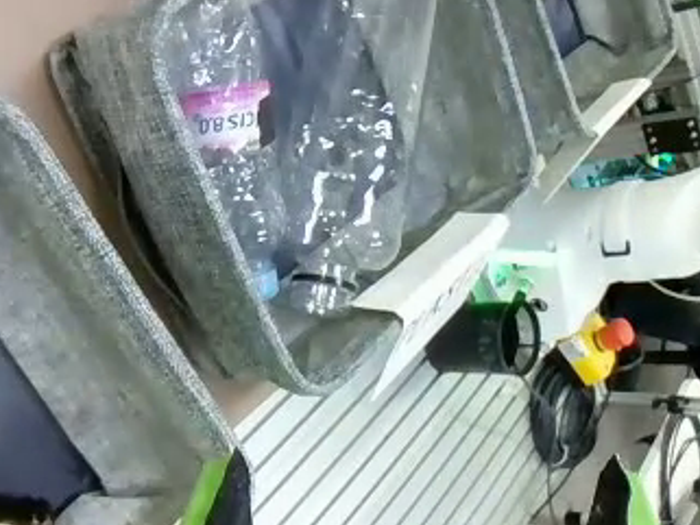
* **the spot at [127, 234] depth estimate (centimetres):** 43.5
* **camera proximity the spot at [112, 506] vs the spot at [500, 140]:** spot at [112, 506]
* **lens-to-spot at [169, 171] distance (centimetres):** 35.5
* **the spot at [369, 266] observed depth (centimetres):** 50.9
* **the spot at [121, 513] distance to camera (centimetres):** 38.7
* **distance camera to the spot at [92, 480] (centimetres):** 41.4
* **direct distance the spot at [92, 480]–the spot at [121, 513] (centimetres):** 3.7
